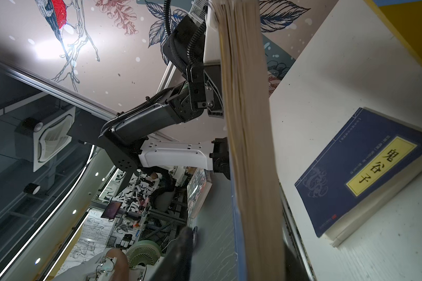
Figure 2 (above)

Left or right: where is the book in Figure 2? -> Right.
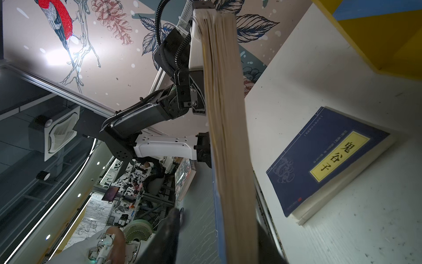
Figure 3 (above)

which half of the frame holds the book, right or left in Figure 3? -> Right.
